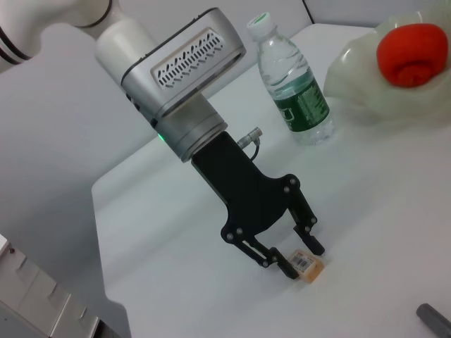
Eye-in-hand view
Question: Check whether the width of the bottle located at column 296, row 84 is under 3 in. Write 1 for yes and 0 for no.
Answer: 1

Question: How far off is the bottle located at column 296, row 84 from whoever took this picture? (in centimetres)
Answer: 53.2 cm, roughly.

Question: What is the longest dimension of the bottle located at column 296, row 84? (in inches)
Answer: Probably 7.1 in.

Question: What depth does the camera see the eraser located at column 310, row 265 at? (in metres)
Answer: That's 0.403 m.

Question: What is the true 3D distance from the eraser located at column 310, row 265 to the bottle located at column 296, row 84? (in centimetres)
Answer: 23.5 cm

